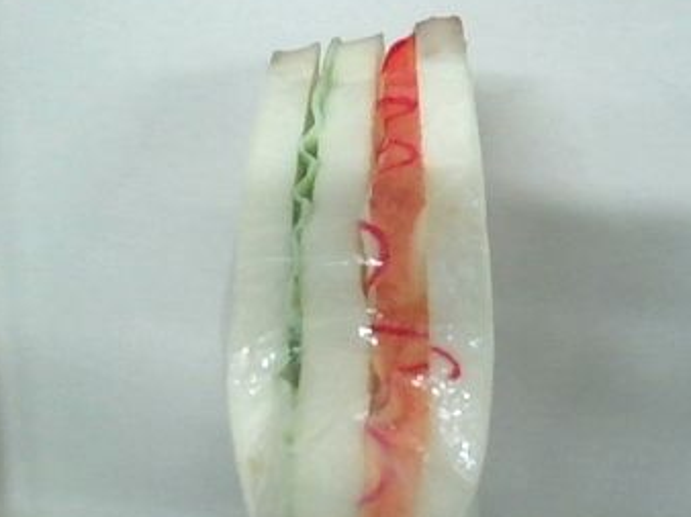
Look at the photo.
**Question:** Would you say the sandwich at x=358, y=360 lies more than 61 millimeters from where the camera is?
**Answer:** yep

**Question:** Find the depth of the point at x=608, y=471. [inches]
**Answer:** roughly 10.5 inches

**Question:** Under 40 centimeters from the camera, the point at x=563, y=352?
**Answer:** yep

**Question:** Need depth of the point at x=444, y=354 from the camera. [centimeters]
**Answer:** roughly 14.1 centimeters

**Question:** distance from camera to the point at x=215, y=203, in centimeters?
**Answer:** roughly 26.2 centimeters

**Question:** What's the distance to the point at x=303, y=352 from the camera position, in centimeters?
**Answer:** roughly 14.6 centimeters

